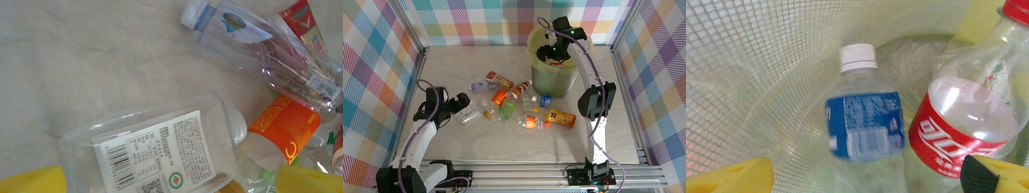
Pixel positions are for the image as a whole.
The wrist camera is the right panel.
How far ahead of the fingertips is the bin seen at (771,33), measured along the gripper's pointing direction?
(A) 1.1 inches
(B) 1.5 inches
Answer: (B)
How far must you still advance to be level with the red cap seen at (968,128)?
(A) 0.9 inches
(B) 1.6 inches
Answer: (B)
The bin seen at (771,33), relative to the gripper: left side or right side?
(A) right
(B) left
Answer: (B)
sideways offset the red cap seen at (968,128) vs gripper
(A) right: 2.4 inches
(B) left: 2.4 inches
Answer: (A)
